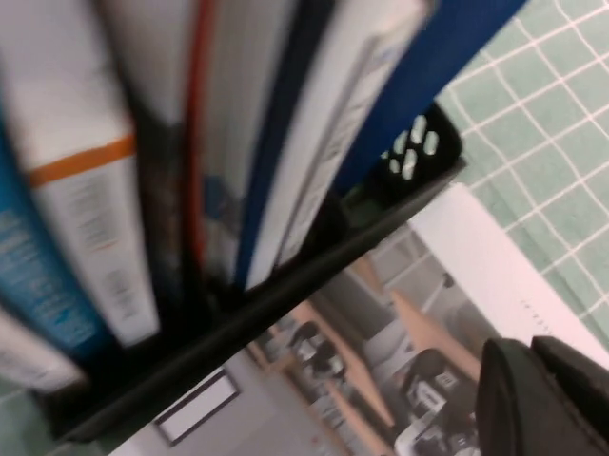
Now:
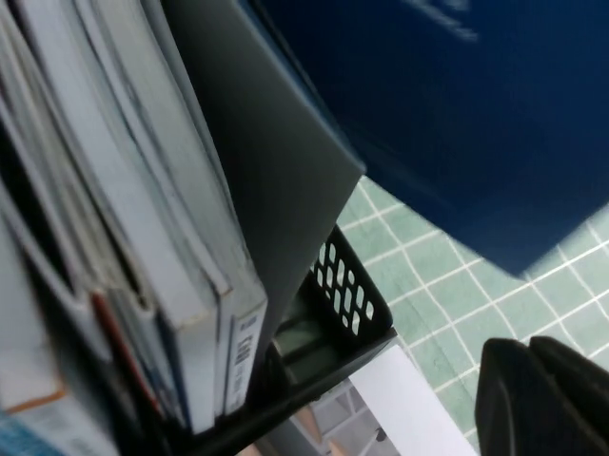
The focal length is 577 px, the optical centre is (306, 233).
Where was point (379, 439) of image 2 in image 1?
[446, 285]
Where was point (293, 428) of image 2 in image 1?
[349, 280]
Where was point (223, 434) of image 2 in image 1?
[277, 285]
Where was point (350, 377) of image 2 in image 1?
[410, 220]
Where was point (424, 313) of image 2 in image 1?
[478, 154]
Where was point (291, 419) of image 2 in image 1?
[346, 270]
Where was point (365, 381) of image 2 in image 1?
[428, 224]
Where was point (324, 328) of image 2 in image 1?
[368, 176]
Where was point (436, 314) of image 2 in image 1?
[491, 156]
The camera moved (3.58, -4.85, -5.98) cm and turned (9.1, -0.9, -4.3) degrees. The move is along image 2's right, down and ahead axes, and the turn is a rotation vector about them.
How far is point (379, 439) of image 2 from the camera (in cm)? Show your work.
Same point in image 1: (446, 285)
Lens distortion: small
With the camera's turn undone = (446, 285) rotated by (-9.1, 0.9, 4.3) degrees = (452, 391)
Shift in x = 452 - 379 = 73 px
Pixels from centre = 452 - 306 = 146 px
Depth = (focal length · move right - pixels from centre · move ahead) / shift = (577 · 3.58 - 146 · (-5.98)) / 73 = (2065.66 - (-873.08)) / 73 = 2938.74 / 73 = 40.3 cm
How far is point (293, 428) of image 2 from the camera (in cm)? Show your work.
Same point in image 1: (349, 280)
Lens distortion: small
With the camera's turn undone = (349, 280) rotated by (-9.1, 0.9, 4.3) degrees = (352, 378)
Shift in x = 352 - 293 = 59 px
Pixels from centre = 352 - 306 = 46 px
Depth = (focal length · move right - pixels from centre · move ahead) / shift = (577 · 3.58 - 46 · (-5.98)) / 59 = (2065.66 - (-275.08)) / 59 = 2340.74 / 59 = 39.7 cm
